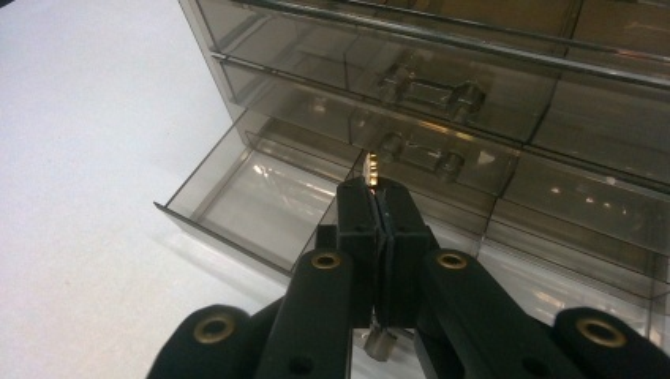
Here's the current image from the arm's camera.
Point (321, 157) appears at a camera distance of 20.2 cm.
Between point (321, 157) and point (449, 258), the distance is 13.6 cm.
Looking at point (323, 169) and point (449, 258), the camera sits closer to point (449, 258).
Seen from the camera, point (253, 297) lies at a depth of 16.9 cm.
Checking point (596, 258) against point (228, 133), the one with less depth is point (596, 258).
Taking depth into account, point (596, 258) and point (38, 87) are 41.5 cm apart.
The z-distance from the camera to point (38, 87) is 29.1 cm.
